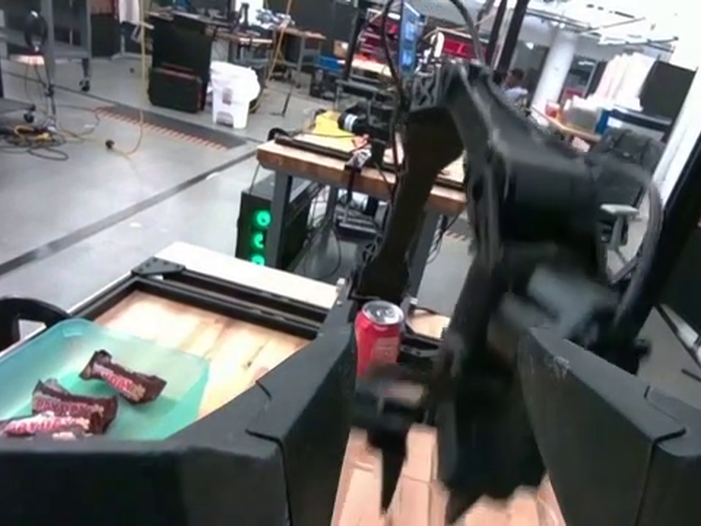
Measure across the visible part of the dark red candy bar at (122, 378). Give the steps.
Physical size ≈ 9.0 cm
Opposite edges: (89, 362), (159, 396)
Apparent size = √((159 − 89)² + (396 − 362)²) = 78 px
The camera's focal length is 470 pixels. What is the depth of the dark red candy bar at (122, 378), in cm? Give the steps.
Distance = focal length × physical size / apparent size = 470 × 9.0 / 78 = 54.2 cm
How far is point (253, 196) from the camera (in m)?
2.21
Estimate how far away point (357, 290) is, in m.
0.70
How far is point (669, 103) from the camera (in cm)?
385.6
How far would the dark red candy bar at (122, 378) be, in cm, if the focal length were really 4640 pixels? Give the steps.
Distance = focal length × physical size / apparent size = 4640 × 9.0 / 78 = 535.4 cm
